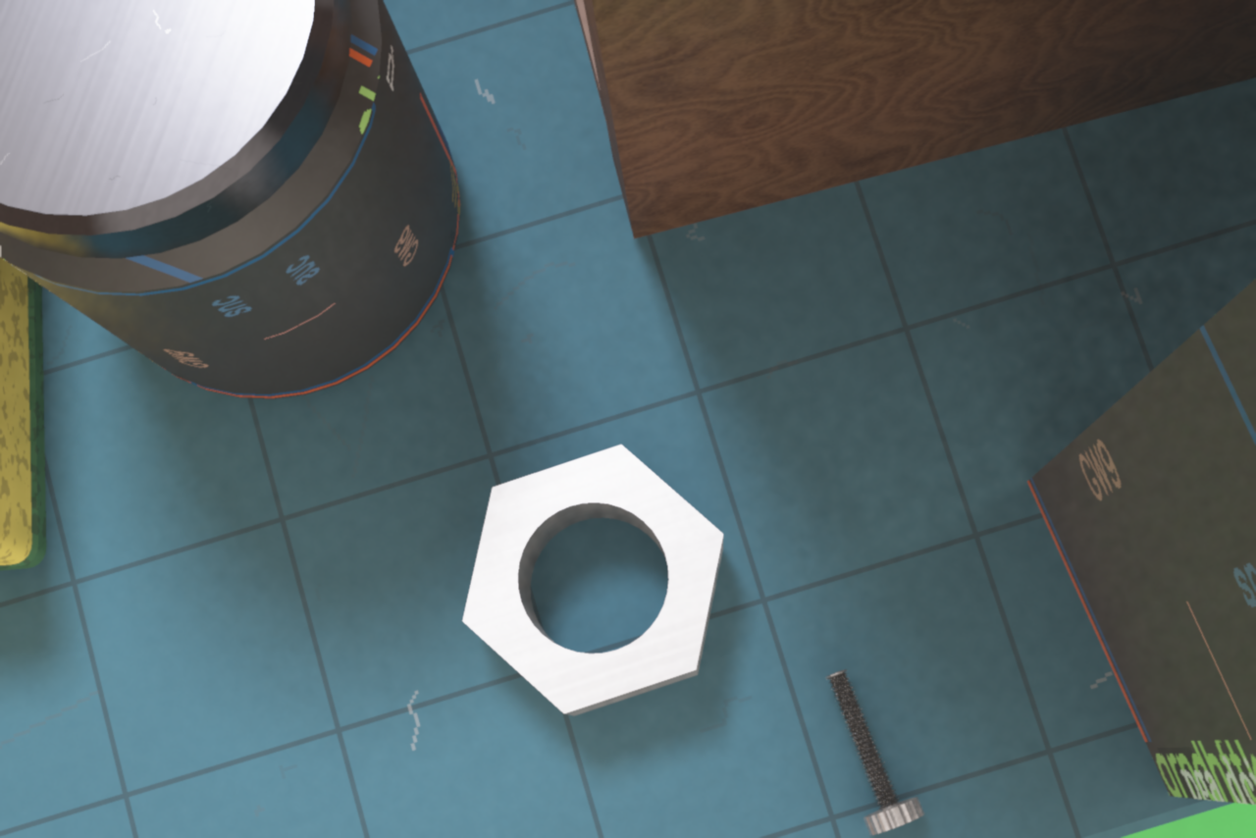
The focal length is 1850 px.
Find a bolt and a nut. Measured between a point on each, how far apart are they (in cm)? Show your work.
Bolt: at (871, 761), depth ≈ 30.5 cm
Nut: at (550, 512), depth ≈ 30.1 cm
Offset in the image plane ≈ 6.7 cm
Depth offset = 30.5 - 30.1 = 0.4 cm
Straight-line distance = sqrt(offset in the image plane^2 + depth offset^2) = sqrt(6.7^2 + 0.4^2) = 6.7 cm
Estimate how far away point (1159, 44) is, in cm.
29.7
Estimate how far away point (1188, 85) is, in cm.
32.3
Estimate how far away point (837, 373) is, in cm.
32.3
